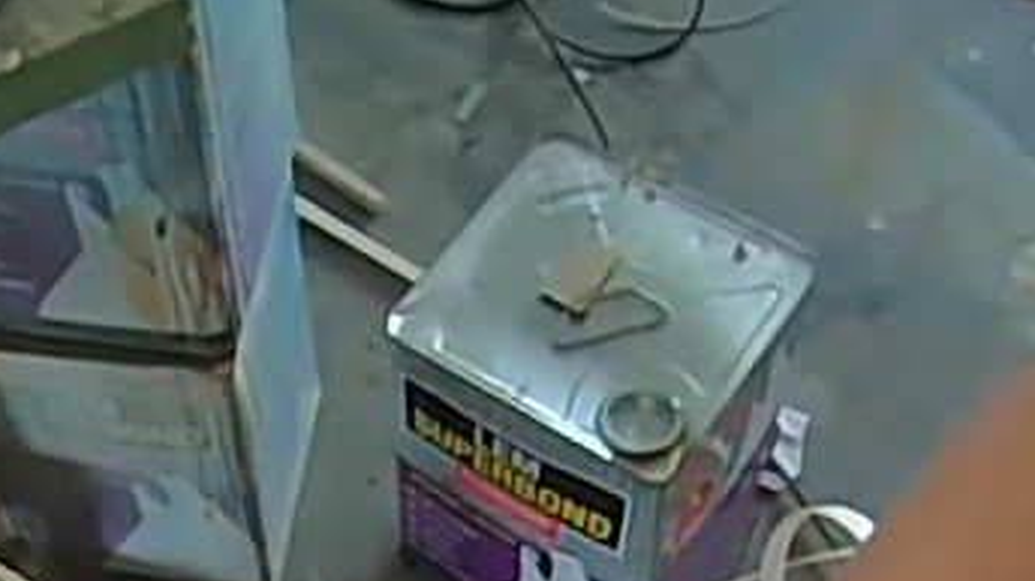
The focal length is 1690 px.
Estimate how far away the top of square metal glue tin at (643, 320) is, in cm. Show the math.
Edge pixels: (463, 226), (744, 385)
Actual size ≈ 23.3 cm
Size in pixels = √((744 − 463)² + (385 − 226)²) = 323 px
Depth = focal length × actual size ÷ size in pixels = 1690 × 23.3 ÷ 323 = 121.9 cm
